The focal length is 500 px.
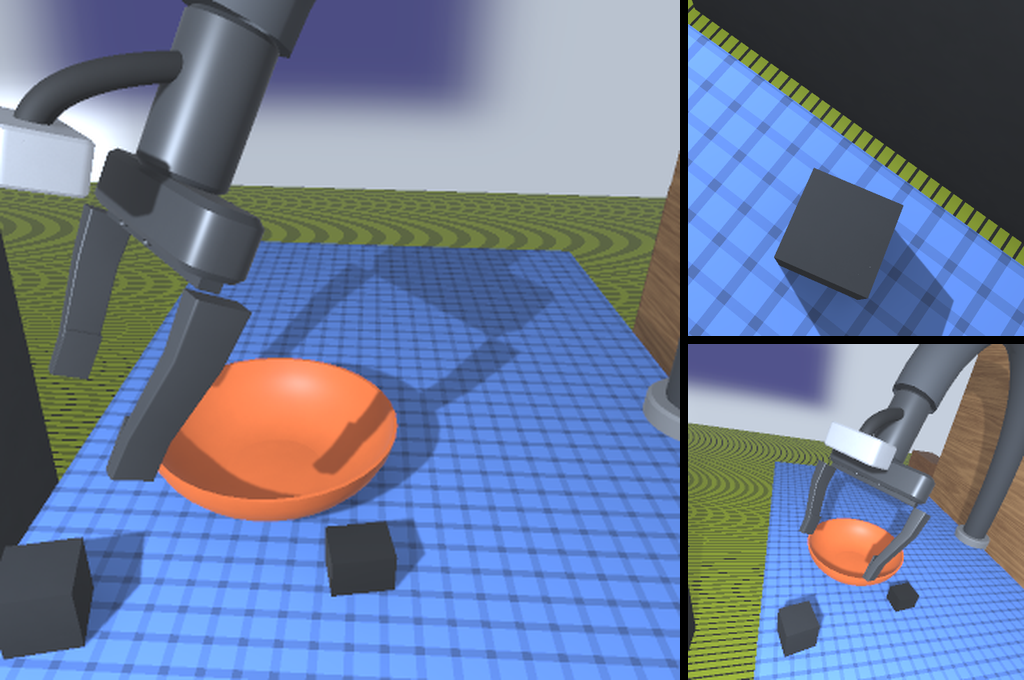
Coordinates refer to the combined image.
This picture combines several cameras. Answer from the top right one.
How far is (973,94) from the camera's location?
0.837 meters

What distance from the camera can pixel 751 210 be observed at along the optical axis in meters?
0.262

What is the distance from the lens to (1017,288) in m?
0.265

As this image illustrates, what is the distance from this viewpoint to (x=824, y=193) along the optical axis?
224 mm

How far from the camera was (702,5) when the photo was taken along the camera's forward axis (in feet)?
4.142

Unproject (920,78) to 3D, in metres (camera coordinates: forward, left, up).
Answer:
(0.897, -0.113, 0.158)

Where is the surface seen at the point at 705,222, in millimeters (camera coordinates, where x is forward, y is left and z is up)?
(258, 78, -28)

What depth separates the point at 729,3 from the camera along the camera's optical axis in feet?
3.759

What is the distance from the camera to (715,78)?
27.9cm

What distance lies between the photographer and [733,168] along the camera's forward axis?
0.875 feet

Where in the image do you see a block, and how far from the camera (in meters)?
(839, 235), 0.219 meters
